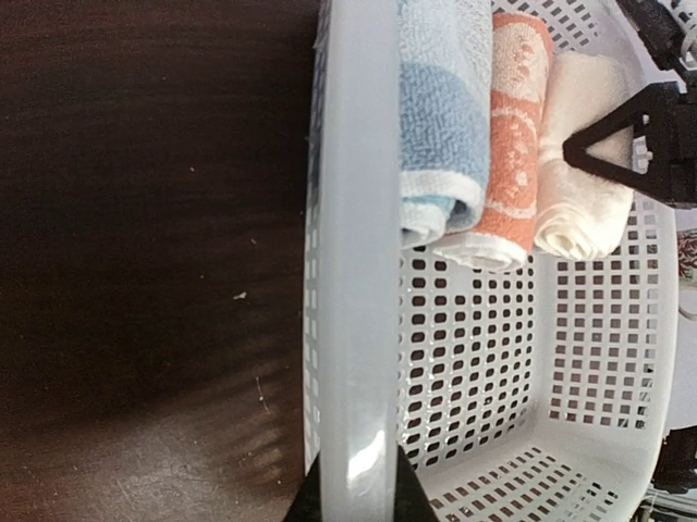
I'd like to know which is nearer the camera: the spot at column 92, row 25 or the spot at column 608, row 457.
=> In the comparison between the spot at column 92, row 25 and the spot at column 608, row 457, the closer to the camera is the spot at column 92, row 25.
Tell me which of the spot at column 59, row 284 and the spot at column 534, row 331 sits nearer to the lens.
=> The nearer to the camera, of the spot at column 59, row 284 and the spot at column 534, row 331, is the spot at column 59, row 284.
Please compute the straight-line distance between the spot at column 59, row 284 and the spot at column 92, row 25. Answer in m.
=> A string stretched from the spot at column 59, row 284 to the spot at column 92, row 25 would measure 0.113 m.
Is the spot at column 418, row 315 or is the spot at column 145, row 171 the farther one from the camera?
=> Between the spot at column 145, row 171 and the spot at column 418, row 315, the one that lies farther from the camera is the spot at column 418, row 315.
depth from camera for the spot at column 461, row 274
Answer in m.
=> The camera sees the spot at column 461, row 274 at a depth of 0.202 m.
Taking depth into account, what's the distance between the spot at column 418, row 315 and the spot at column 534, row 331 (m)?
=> The distance from the spot at column 418, row 315 to the spot at column 534, row 331 is 0.108 m.
